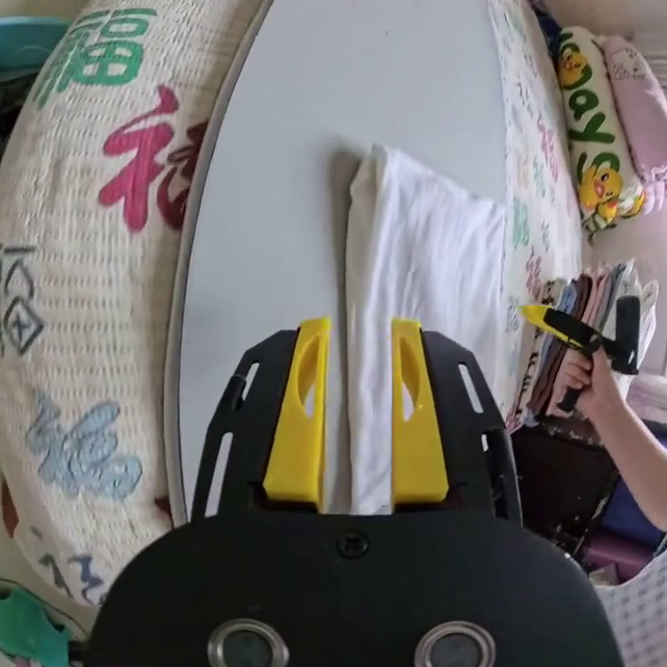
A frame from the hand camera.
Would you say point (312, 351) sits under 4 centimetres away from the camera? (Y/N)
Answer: N
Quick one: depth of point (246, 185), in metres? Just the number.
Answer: 0.167
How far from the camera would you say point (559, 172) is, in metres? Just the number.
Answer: 0.633
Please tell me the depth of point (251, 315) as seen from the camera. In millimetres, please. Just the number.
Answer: 183
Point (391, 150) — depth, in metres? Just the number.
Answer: 0.200
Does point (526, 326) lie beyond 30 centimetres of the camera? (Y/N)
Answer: Y
